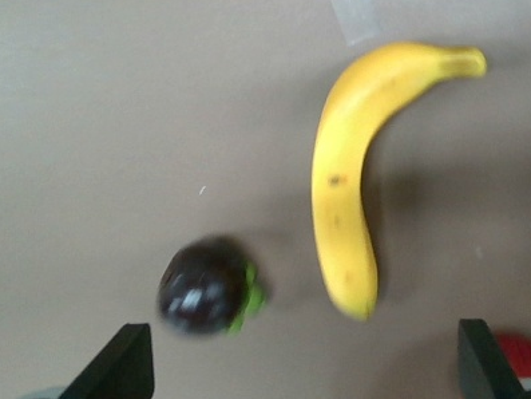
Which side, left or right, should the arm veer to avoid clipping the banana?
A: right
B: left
B
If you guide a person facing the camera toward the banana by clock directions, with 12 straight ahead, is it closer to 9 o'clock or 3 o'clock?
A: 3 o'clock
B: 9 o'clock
B
